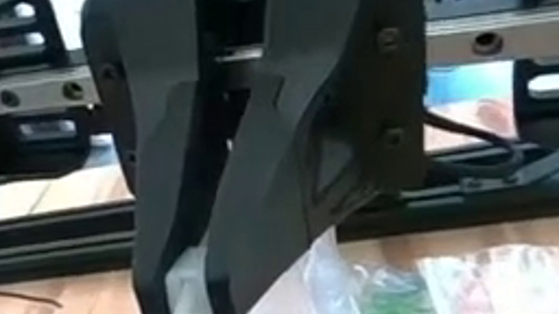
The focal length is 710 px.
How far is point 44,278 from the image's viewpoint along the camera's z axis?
0.537 meters

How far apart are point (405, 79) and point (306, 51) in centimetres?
2.6

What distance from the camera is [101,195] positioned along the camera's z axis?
0.637m

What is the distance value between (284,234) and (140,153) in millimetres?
31

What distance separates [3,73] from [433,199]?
1.179 ft

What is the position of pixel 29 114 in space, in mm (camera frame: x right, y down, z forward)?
(-74, -13, 204)

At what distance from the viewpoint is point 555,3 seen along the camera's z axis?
0.172 m

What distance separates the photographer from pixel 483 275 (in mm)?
409

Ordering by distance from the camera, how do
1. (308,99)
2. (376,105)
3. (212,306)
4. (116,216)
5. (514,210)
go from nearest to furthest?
(212,306), (308,99), (376,105), (514,210), (116,216)

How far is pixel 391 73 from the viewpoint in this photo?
0.161 meters

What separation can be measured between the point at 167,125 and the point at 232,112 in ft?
0.118

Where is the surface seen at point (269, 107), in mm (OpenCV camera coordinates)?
(-2, -9, 138)

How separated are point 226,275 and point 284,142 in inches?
1.16

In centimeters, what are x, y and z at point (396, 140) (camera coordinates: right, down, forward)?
(2.5, -0.3, 17.1)

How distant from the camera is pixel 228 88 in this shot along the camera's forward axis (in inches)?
6.85

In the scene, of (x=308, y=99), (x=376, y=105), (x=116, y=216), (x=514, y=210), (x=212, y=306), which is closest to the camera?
(x=212, y=306)

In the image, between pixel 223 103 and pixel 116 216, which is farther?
pixel 116 216

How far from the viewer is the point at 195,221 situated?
132 millimetres

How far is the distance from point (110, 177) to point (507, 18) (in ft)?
1.785

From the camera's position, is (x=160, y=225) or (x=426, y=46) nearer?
(x=160, y=225)

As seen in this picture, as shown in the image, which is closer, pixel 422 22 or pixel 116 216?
pixel 422 22

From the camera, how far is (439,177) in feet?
1.689

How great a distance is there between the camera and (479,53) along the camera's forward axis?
17.4cm
